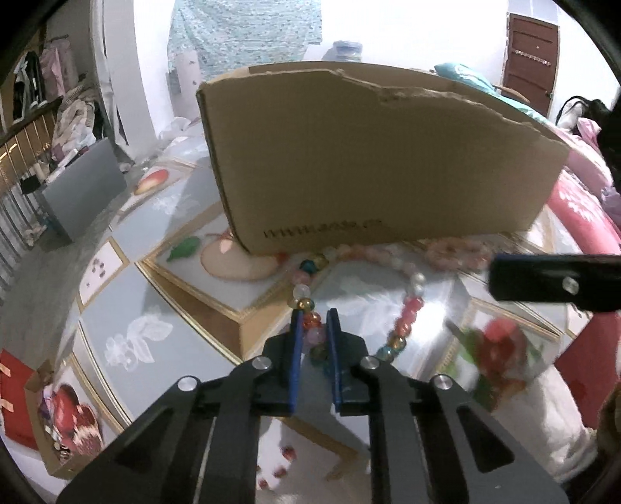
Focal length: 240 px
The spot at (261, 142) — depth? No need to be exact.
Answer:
4 inches
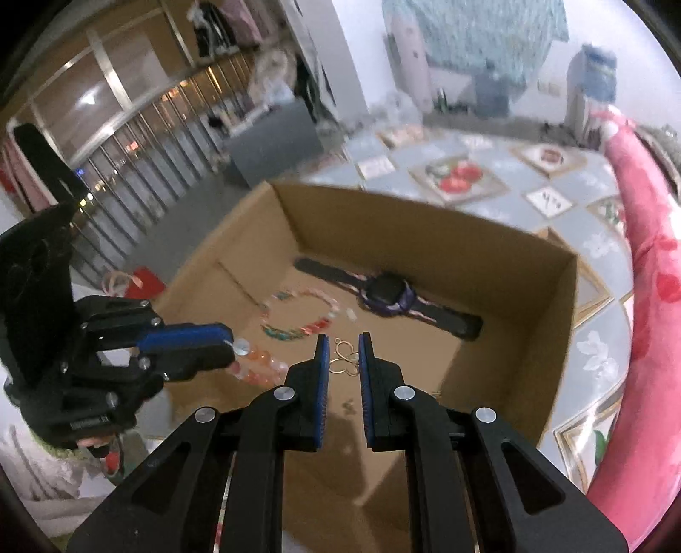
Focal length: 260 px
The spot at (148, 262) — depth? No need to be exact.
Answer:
61 inches
